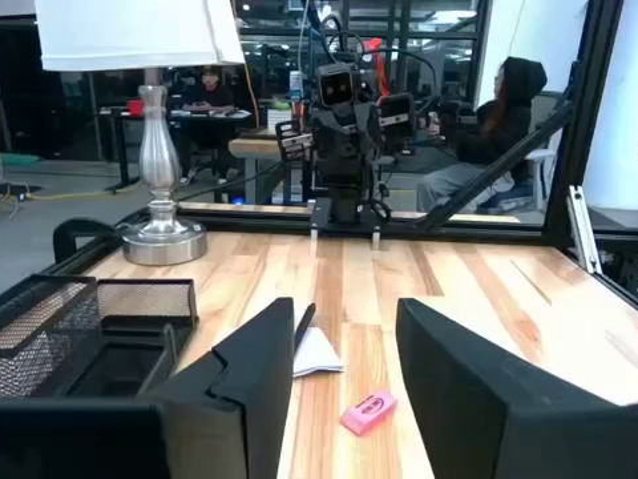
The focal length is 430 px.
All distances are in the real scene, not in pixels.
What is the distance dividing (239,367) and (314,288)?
50.9cm

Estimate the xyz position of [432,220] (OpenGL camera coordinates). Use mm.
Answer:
(206, 35, -787)

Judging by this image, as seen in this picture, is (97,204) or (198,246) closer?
(198,246)

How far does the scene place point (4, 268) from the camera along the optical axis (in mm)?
2767

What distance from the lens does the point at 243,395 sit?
0.197 feet

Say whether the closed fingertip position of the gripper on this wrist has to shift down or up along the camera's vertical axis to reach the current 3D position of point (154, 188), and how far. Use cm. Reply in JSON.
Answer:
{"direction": "up", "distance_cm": 9.9}

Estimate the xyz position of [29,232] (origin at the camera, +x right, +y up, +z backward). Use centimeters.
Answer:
(-235.4, 6.0, -342.7)

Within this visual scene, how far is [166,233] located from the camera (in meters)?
0.661

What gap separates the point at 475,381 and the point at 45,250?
3.611 m

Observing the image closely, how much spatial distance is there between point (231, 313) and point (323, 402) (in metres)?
0.186

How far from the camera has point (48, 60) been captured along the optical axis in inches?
19.85

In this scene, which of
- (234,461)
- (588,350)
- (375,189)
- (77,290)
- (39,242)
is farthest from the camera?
(39,242)

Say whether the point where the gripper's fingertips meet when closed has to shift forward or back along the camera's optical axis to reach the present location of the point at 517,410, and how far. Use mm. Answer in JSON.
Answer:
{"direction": "back", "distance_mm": 52}

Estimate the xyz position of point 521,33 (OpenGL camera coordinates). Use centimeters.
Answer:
(194.7, 197.4, -417.1)

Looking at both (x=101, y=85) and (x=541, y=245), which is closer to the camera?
(x=541, y=245)

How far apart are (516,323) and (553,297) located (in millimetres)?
114

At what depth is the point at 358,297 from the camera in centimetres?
55.2

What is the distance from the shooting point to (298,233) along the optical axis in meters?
0.803

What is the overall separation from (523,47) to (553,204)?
165.10 inches

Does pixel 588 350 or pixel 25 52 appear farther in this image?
pixel 25 52

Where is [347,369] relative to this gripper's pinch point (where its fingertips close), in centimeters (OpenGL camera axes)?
(1.9, -10.0, -29.1)

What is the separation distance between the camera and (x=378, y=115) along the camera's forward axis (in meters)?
0.565

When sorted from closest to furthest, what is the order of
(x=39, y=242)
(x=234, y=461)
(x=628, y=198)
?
1. (x=234, y=461)
2. (x=39, y=242)
3. (x=628, y=198)

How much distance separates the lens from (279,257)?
2.249 ft

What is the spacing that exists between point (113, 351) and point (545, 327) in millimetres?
454

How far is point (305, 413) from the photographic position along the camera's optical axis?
0.342 meters

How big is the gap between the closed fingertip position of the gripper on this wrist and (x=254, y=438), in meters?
0.051
